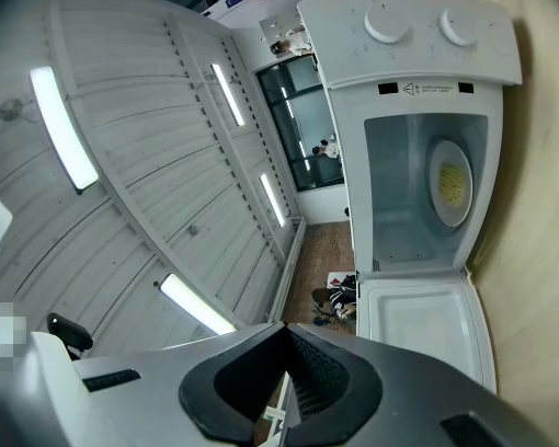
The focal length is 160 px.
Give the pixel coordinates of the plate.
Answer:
[449,184]

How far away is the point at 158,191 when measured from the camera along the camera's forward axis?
1.67m

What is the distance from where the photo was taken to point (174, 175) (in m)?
1.89

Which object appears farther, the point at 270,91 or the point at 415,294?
the point at 270,91

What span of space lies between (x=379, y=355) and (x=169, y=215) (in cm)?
217.9

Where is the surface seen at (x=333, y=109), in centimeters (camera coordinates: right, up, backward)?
(6.1, 13.4, -16.9)

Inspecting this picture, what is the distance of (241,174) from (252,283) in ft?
6.55

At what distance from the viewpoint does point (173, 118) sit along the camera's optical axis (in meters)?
1.90

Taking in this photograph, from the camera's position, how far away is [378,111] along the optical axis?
15.5 centimetres

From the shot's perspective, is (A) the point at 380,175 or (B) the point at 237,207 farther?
(B) the point at 237,207

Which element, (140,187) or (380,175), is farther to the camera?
(140,187)

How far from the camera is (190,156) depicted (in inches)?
84.11

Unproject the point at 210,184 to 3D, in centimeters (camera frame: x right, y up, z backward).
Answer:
(-104.1, 60.4, -243.1)

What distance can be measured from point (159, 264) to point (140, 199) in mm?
720

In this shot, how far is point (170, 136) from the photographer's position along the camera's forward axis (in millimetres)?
1860

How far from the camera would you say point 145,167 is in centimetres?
154.6

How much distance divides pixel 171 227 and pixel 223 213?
909 mm

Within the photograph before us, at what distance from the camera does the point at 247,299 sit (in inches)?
105.40
